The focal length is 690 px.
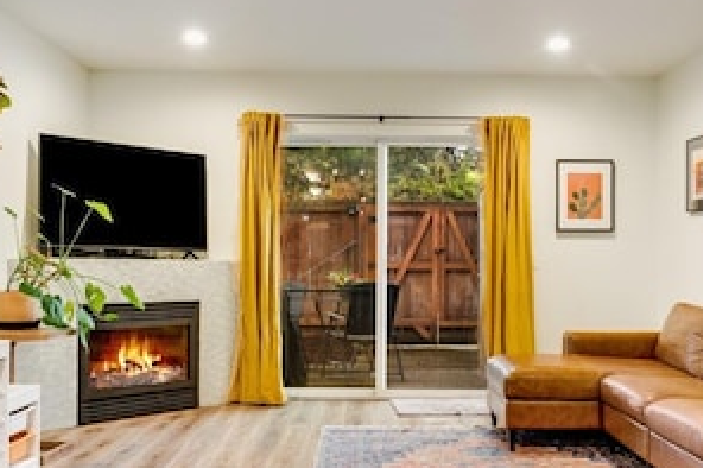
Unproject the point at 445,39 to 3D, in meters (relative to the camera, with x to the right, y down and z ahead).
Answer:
(0.64, -1.31, 4.68)

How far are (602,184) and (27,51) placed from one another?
4.34 m

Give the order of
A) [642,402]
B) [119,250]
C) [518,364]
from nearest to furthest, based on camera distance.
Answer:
[642,402] → [518,364] → [119,250]

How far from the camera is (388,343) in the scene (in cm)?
569

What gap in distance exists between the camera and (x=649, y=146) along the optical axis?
563 cm

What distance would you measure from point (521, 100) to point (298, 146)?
1.86 metres

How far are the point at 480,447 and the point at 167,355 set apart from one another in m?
2.51

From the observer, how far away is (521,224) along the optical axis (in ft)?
18.0

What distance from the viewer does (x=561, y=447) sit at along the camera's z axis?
4117mm

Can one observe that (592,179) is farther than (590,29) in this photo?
Yes

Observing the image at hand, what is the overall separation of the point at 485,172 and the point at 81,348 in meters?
3.28

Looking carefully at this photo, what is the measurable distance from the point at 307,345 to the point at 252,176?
4.75 feet

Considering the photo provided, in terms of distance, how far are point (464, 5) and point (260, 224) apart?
2.37 m

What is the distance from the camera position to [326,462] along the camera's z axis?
3.90m

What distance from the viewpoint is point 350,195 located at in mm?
5725

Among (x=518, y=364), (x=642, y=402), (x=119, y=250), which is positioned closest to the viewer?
(x=642, y=402)

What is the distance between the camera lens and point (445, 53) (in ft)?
16.4

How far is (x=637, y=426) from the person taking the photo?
3.49 metres

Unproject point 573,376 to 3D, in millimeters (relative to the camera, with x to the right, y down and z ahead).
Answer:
(1326, 846, 4039)

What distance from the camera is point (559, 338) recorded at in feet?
18.3

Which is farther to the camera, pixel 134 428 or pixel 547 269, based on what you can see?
pixel 547 269

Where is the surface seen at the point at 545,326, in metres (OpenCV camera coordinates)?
(1.59, 0.76, 5.57)
